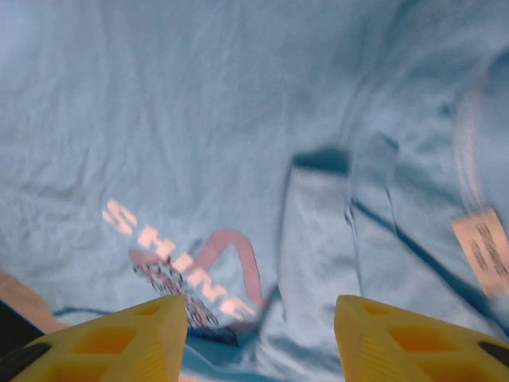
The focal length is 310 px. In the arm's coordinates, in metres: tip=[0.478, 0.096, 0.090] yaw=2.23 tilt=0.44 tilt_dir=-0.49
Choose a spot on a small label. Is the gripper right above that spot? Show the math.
Small label: pixel (481, 243)
Where the gripper would land: (321, 178)
Gap right in the image ≈ 0.073 m
Gap up in the image ≈ -0.016 m
Image right, in the arm's axes = (cos(yaw), sin(yaw)) = (cos(2.23), sin(2.23)) = (-0.612, 0.790)
Image up, in the arm's axes = (-sin(yaw), cos(yaw)) = (-0.790, -0.612)
Move = gap right × image right + gap up × image up = 0.073 × (-0.612, 0.790) + (-0.016) × (-0.790, -0.612) = (-0.032, 0.067) m
New position = tip + move = (0.478, 0.096) + (-0.032, 0.067) = (0.446, 0.163) m
Distance to move = √((-0.032)² + 0.067²) = 0.074 m
Lined up (within 0.02 m)? 0.074 ≥ 0.02, so no
